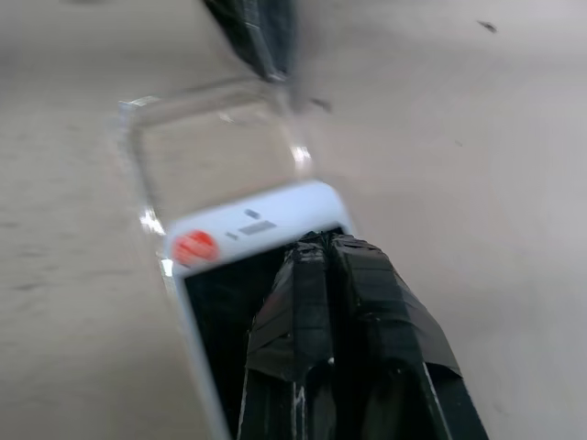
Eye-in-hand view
Any idea how far the surface at (171, 250) is from the surface at (78, 143)? I need it in mm. Roughly is fine. Don't use digits. forty-eight millimetres
Quick one: the surface at (240, 17) nearer the lens than the surface at (386, 269)? (yes/no) no
Which object has the greater depth, the surface at (263, 346) or the surface at (171, 250)? the surface at (171, 250)
Estimate how far from the lens the surface at (78, 143) is. I need it in mm. Roughly is fine. Don't use digits. one hundred fourteen millimetres
How long would a straight line from the surface at (240, 17) to the surface at (208, 123) be? I need it in mm. Roughly is fine. Don't use digits. thirty-six millimetres
Quick check: how far is the surface at (168, 170) from the surface at (263, 346)? I need it in mm. Roughly is fine. Don't use digits. seventy-six millimetres
the depth at the surface at (168, 170)? I need it in mm. Roughly is fine. Don't use digits. one hundred seventeen millimetres
So how far away from us is the surface at (208, 123) in this picture? I need it in mm. Roughly is fine. Don't use digits. one hundred twenty-four millimetres
